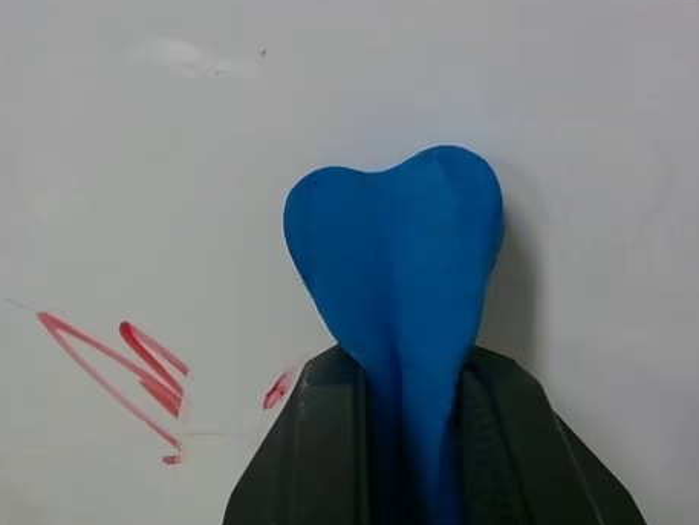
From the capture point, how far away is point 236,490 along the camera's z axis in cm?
6.5

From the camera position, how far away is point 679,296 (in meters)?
0.105

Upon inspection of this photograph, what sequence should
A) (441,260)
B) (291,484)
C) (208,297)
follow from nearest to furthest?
(291,484), (441,260), (208,297)

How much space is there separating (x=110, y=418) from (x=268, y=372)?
0.049 meters

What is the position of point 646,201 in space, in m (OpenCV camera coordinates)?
(0.049, -0.010, 0.102)

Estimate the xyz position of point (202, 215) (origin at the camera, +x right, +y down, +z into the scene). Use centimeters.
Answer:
(-3.0, -1.0, 12.4)

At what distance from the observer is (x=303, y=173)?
4.53 inches

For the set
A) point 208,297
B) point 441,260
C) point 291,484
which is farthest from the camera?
point 208,297

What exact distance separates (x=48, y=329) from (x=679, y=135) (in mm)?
141

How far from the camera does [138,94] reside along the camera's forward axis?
119mm

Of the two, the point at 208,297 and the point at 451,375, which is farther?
the point at 208,297

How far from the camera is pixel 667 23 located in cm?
9.6

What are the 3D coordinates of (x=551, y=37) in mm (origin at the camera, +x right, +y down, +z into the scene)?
(32, -36, 100)

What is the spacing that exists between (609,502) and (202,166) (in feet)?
0.302

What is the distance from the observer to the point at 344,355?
86mm

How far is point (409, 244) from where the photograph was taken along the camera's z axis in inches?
3.60

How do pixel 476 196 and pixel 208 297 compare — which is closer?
pixel 476 196

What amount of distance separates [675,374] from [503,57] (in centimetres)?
6.3

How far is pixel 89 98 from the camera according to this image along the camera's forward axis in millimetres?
122

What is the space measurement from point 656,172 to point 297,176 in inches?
2.45

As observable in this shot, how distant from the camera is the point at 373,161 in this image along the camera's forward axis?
0.111 meters

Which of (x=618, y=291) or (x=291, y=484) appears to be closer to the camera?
(x=291, y=484)
